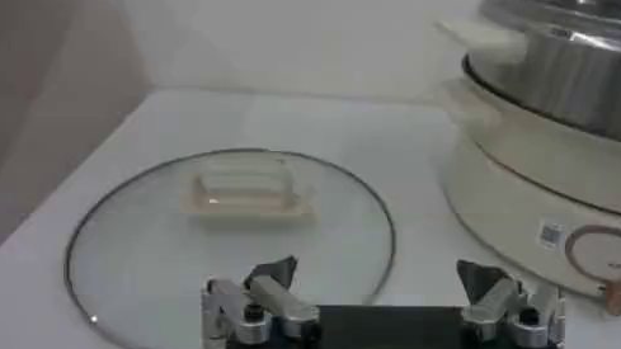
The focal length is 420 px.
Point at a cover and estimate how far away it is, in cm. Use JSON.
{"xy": [229, 246], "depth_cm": 37.6}
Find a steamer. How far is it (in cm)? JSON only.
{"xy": [617, 69], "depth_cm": 27.5}
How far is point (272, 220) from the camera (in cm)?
41.2
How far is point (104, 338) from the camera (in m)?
0.287
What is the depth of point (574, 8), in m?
0.463
